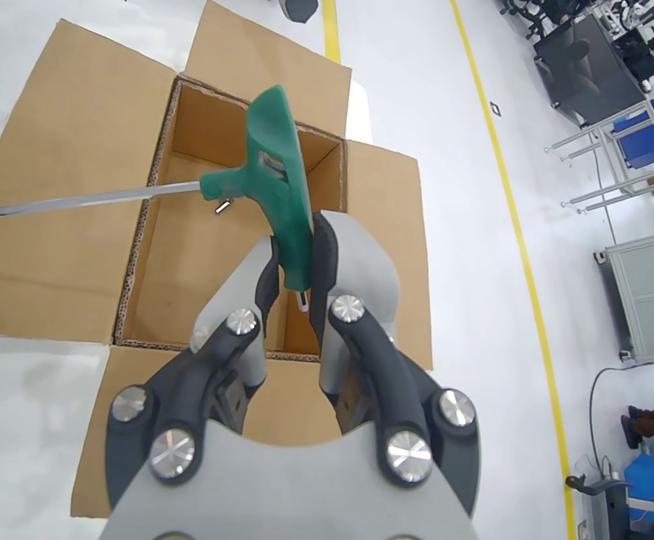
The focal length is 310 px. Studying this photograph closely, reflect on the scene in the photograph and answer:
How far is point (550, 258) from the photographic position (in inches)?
86.68

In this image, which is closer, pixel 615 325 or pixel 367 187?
pixel 367 187

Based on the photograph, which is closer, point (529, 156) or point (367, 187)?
point (367, 187)

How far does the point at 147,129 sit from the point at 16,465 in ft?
1.31

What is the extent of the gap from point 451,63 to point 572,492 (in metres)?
2.79

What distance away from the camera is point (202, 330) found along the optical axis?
8.6 centimetres

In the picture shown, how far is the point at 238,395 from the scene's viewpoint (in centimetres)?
8.5

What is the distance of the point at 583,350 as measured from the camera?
2.19 metres

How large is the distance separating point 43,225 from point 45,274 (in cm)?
4.1

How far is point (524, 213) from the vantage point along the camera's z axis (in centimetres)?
214.4

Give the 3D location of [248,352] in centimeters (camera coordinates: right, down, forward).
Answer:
(-2.1, 2.2, 8.4)

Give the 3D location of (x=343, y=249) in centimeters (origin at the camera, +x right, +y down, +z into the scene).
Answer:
(0.5, -0.7, 10.2)

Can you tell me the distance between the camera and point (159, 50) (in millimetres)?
473

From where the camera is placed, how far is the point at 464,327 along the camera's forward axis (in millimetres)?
1602

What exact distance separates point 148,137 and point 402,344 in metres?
0.36

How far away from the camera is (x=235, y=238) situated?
479 millimetres

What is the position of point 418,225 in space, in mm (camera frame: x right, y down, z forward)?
(125, -61, 438)

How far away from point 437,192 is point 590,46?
8.763 ft

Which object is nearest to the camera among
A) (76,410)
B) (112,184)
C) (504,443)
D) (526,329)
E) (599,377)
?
(112,184)

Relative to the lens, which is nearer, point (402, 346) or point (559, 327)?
point (402, 346)

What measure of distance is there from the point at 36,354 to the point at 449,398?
46.7 centimetres

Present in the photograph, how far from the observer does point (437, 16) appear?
2.18 meters

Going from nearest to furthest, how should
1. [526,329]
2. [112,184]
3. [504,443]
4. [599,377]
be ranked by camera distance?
[112,184] < [504,443] < [526,329] < [599,377]
